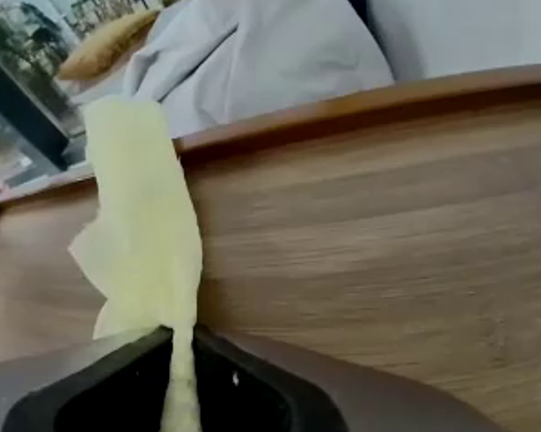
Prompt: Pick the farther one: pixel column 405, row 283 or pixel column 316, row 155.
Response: pixel column 316, row 155

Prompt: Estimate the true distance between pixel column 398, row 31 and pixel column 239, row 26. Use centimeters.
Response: 24.8

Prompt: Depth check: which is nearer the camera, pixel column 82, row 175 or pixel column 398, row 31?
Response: pixel column 82, row 175

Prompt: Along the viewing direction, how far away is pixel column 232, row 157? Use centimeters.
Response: 14.3

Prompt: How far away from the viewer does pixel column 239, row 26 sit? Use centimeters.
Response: 26.7

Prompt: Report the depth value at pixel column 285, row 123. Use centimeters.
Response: 13.1

